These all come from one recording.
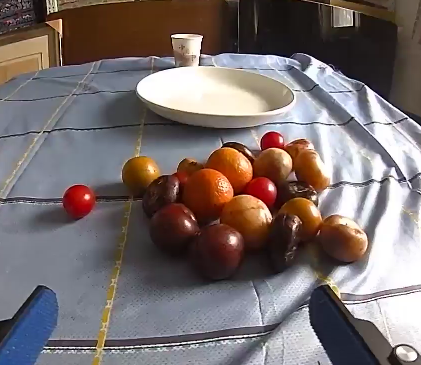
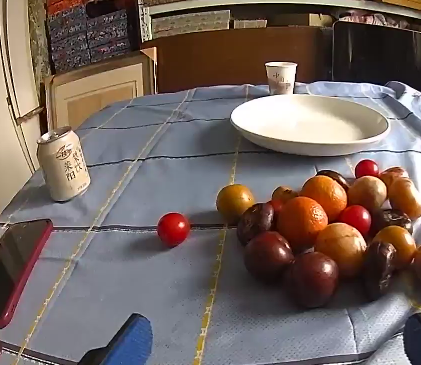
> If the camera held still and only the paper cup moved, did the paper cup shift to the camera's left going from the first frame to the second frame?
No.
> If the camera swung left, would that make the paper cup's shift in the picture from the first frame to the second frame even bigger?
Yes.
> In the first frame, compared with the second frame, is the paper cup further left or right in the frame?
Left.
